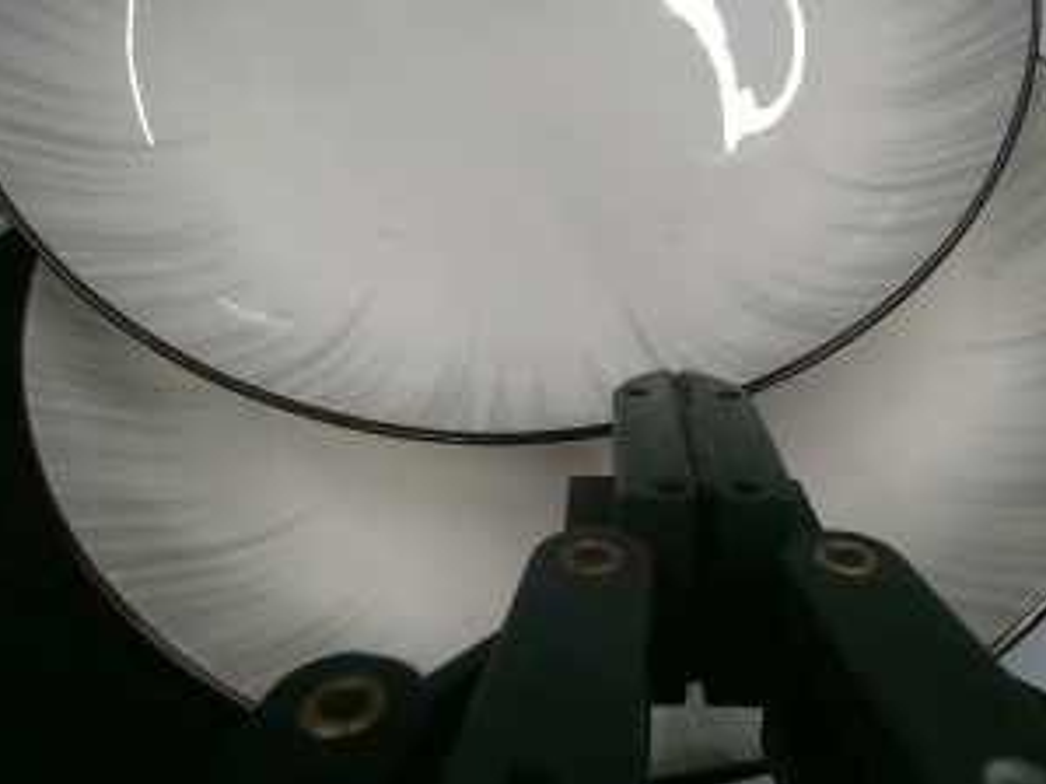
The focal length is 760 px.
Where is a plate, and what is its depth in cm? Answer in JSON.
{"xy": [432, 211], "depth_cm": 16.4}
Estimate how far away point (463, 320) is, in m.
0.15
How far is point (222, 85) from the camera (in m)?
0.15
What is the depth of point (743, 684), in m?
0.08
